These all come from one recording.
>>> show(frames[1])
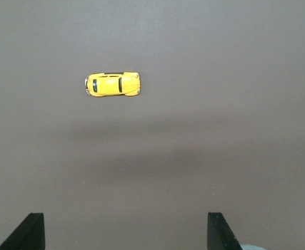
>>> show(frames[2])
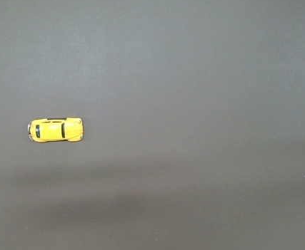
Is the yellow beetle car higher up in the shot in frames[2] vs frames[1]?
No.
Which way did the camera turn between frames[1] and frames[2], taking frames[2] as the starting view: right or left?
Left.
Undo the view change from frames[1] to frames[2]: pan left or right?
Left.
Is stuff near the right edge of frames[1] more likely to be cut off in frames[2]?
No.
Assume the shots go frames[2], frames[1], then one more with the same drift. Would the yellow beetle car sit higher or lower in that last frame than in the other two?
Higher.
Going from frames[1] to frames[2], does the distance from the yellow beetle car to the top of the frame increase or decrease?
Increase.
